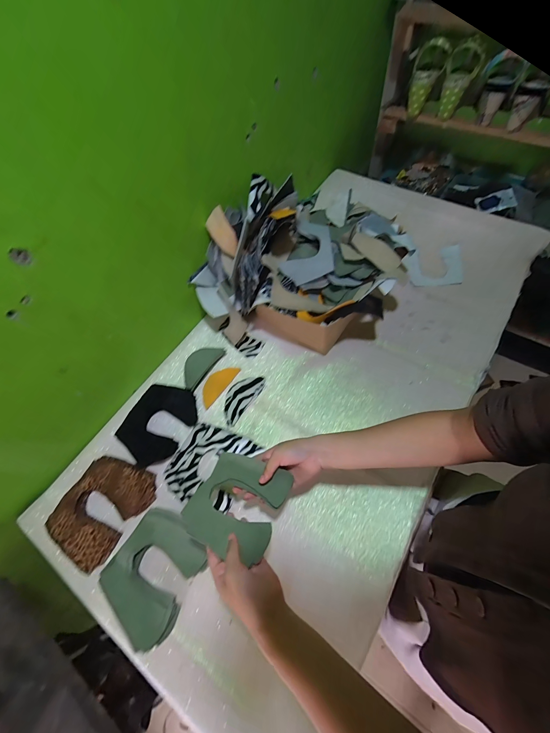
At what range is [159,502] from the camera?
0.532 m

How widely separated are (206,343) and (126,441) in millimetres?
263

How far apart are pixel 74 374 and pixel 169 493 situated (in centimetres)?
27.2

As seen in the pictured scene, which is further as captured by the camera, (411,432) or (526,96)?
(526,96)

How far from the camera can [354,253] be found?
0.588 metres

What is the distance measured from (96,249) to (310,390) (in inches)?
17.54

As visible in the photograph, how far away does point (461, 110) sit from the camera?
2.412 ft

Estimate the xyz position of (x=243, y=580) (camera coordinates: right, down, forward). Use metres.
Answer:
(-0.038, 0.258, 0.344)

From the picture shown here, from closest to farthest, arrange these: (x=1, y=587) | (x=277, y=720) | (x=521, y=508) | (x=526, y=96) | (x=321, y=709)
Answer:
(x=521, y=508) → (x=321, y=709) → (x=277, y=720) → (x=1, y=587) → (x=526, y=96)

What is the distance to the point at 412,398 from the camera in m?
0.573

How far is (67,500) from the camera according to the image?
0.514 metres

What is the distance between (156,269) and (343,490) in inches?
21.25

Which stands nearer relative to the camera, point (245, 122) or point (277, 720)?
point (277, 720)

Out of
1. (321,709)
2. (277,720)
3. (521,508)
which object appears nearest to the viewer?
(521,508)

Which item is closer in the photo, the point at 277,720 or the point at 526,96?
the point at 277,720

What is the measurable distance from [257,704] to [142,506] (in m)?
0.333

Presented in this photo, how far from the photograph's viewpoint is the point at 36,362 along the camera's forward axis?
0.433 metres

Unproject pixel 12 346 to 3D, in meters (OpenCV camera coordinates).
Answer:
(-0.364, -0.028, 0.396)

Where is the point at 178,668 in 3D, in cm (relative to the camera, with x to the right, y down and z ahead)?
(-13.9, 43.9, 41.4)

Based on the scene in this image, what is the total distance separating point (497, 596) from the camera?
0.704 ft

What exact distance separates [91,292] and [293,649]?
536mm

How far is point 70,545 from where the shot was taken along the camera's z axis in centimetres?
47.8

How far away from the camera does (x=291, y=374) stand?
611 millimetres
